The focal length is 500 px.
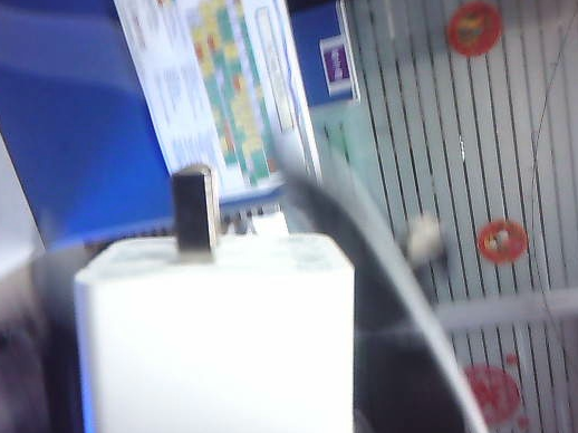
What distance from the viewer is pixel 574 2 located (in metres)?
1.46

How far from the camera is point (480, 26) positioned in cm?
151.4

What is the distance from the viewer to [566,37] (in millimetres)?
1481

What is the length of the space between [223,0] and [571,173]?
1328 mm

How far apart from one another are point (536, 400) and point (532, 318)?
29.2cm

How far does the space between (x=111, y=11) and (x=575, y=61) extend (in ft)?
4.53

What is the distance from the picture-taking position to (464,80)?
154.9 centimetres

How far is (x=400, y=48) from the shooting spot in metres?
1.56

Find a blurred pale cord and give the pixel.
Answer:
[359,230]

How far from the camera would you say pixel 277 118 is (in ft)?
2.05

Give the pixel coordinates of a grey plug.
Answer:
[194, 211]

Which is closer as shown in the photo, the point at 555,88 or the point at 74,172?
the point at 74,172

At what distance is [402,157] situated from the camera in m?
1.62

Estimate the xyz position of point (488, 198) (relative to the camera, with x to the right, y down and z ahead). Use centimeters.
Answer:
(62.1, -5.8, 159.7)

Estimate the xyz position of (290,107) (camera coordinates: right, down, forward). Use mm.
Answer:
(2, -134, 622)

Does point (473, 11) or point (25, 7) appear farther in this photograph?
point (473, 11)

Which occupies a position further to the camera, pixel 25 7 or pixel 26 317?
pixel 26 317

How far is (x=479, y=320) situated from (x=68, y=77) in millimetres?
1470

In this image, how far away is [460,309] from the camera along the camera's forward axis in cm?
168.3
